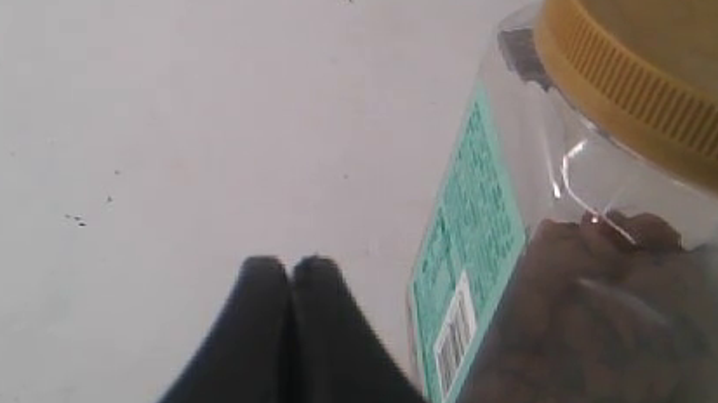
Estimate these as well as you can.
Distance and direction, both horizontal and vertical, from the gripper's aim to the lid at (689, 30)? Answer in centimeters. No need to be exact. right 8 cm; up 2 cm
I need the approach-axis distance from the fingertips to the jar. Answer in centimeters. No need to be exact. 6 cm
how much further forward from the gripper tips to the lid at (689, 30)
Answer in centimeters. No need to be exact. 7 cm
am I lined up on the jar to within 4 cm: no
